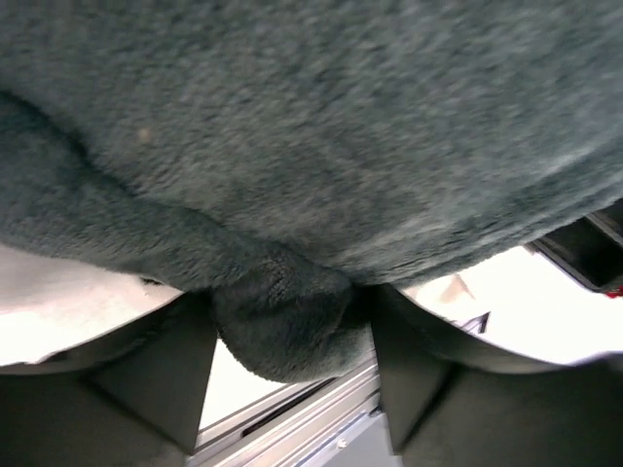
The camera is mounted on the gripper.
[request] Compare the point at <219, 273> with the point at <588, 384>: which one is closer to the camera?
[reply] the point at <588, 384>
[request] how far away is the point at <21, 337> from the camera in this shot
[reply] approx. 16.1 cm
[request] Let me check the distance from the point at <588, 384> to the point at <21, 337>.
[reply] approx. 19.6 cm
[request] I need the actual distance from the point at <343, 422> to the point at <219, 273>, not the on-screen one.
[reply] approx. 37.9 cm
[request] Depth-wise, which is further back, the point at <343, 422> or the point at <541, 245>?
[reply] the point at <343, 422>
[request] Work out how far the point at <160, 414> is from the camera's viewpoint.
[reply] approx. 8.4 cm
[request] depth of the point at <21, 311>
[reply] approx. 15.6 cm
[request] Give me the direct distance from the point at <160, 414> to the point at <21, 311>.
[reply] approx. 11.2 cm
